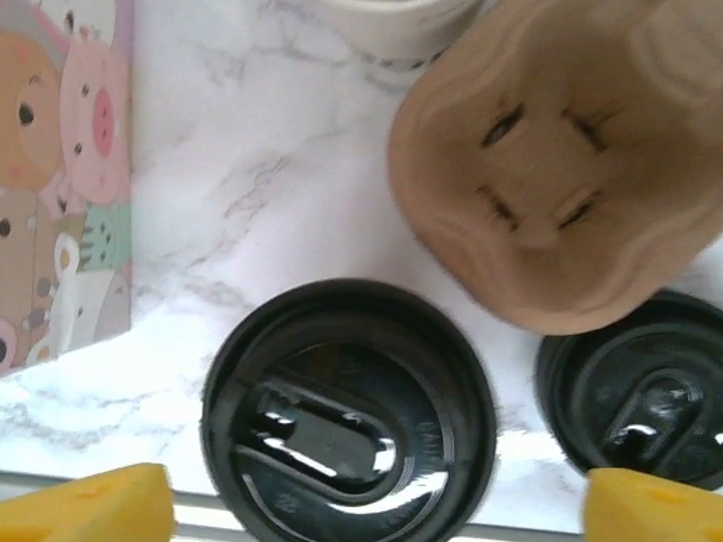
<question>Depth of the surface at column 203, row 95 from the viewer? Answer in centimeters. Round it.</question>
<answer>About 27 cm.</answer>
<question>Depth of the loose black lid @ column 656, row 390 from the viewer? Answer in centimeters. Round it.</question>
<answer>About 21 cm.</answer>
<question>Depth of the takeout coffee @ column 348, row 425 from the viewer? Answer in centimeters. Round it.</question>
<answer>About 15 cm.</answer>
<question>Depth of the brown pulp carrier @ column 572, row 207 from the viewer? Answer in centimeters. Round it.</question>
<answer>About 22 cm.</answer>
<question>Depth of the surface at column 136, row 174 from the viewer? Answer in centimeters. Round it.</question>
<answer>About 28 cm.</answer>
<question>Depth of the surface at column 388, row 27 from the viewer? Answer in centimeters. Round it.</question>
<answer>About 18 cm.</answer>
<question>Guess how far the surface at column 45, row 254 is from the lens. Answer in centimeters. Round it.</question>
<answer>About 22 cm.</answer>
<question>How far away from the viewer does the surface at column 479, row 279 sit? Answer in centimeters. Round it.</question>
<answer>About 19 cm.</answer>
